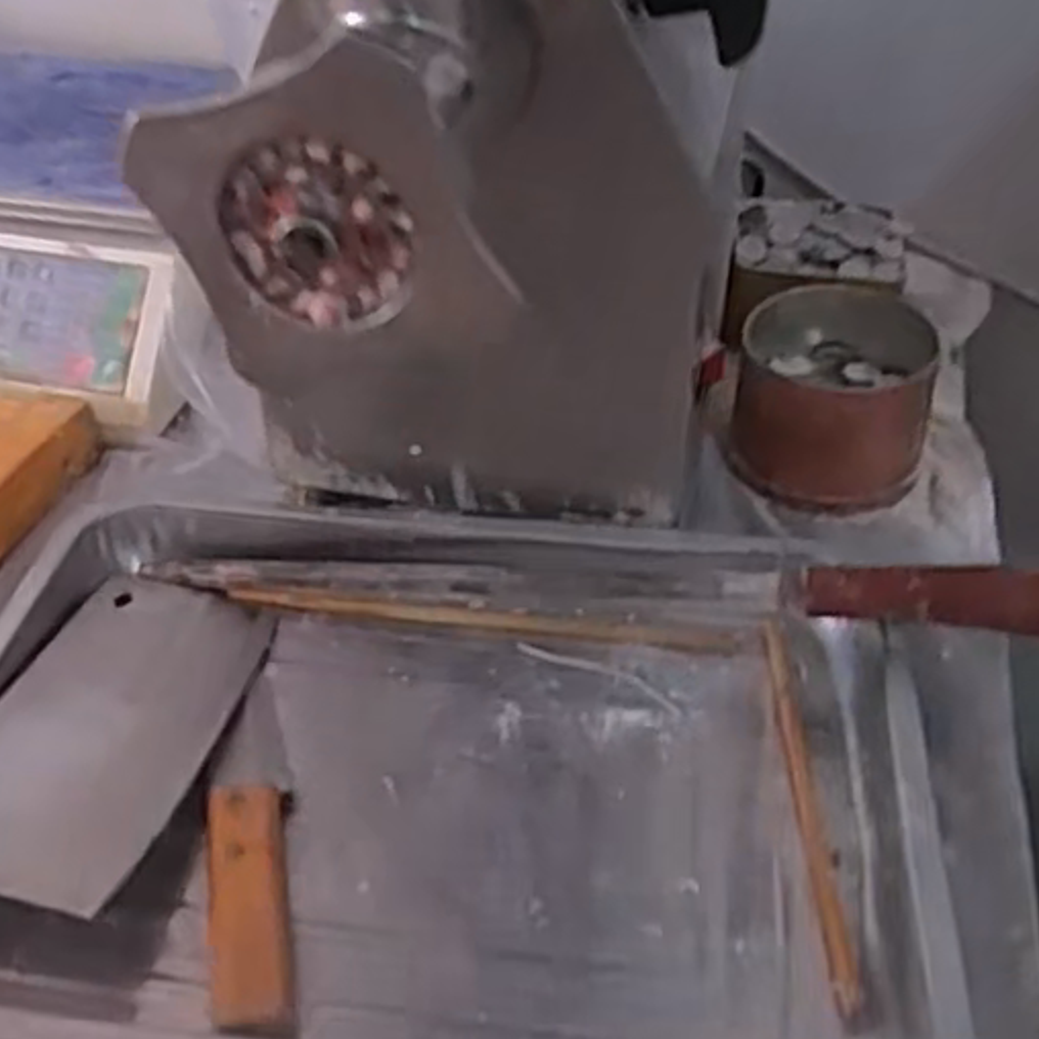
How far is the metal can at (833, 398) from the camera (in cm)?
66.8
